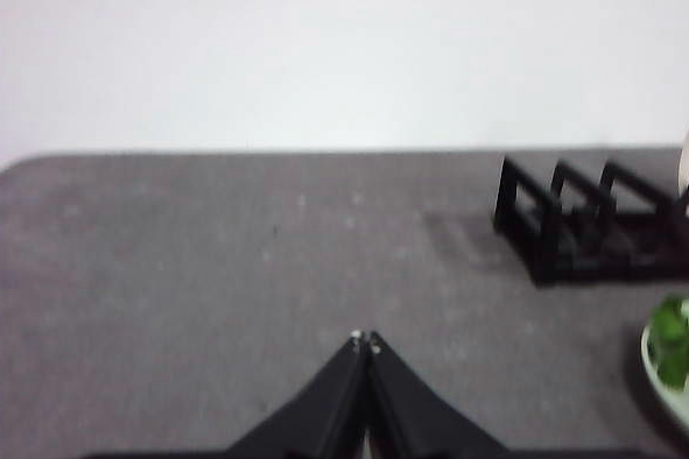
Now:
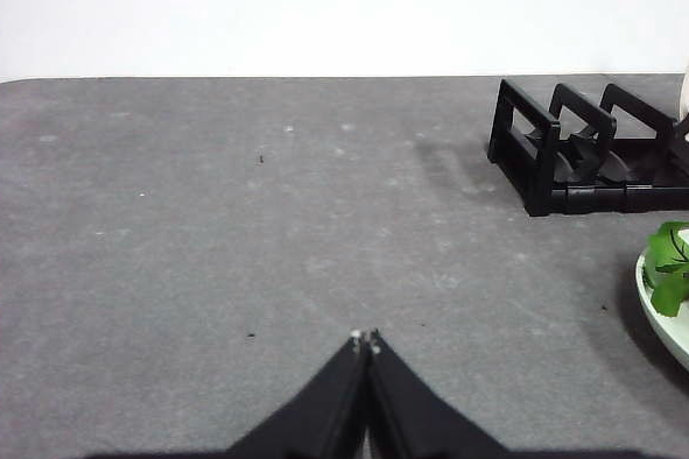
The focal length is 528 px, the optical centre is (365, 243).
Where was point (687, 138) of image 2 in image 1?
[687, 211]
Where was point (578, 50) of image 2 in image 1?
[578, 126]
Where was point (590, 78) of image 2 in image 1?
[591, 151]
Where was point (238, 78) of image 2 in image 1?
[254, 153]
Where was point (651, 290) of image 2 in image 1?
[657, 362]
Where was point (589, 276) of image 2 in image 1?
[596, 348]
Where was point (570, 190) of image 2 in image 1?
[574, 264]
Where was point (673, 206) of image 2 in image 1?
[675, 279]
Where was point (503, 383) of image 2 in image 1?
hidden
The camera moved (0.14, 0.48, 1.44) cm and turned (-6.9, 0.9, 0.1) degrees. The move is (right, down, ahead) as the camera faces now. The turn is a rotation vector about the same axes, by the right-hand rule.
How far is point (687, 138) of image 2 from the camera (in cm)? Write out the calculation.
Match in image 1: (687, 211)
Lens distortion: small
With the camera's turn undone = (687, 211) rotated by (6.9, -0.9, -0.1) degrees = (680, 146)
Disparity in y = 146 − 138 = 8 px, too small to triangulate
Depth by eye ≈ 53.6 cm
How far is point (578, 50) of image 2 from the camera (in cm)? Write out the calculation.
Match in image 1: (578, 126)
Lens distortion: small
With the camera's turn undone = (578, 126) rotated by (6.9, -0.9, -0.1) degrees = (575, 58)
Disparity in y = 58 − 50 = 8 px, too small to triangulate
Depth by eye ≈ 79.5 cm
